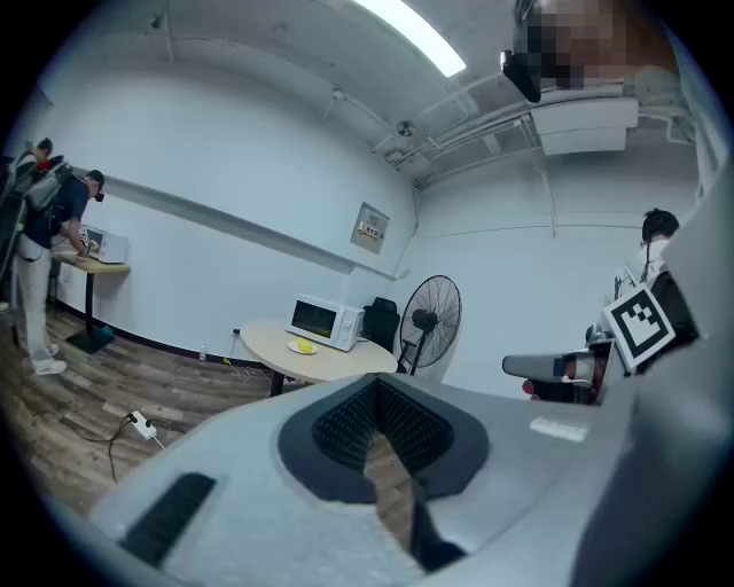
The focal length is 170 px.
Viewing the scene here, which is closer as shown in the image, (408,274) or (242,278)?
(242,278)

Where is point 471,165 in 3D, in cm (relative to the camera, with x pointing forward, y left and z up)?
(175.1, -132.5, 162.4)

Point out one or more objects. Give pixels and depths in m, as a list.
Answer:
- corn cob [304, 343]: 0.833 m

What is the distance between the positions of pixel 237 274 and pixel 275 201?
0.828 metres

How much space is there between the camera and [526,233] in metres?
1.283

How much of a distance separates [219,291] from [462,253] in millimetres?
2614

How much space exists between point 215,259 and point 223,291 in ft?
1.083

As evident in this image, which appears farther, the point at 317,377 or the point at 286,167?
the point at 286,167

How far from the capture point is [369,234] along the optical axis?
213.5 cm

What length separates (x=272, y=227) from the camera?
1.503 meters

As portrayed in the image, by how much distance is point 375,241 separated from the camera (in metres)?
2.187

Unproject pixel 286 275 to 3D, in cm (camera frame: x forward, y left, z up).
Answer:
(177.3, 90.1, 16.9)

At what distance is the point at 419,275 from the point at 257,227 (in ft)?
6.481

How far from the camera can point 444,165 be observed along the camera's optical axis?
2.140 m

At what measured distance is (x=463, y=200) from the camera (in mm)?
1901

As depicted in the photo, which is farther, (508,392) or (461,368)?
(461,368)

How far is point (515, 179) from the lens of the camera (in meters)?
1.394

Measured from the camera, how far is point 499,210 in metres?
1.532
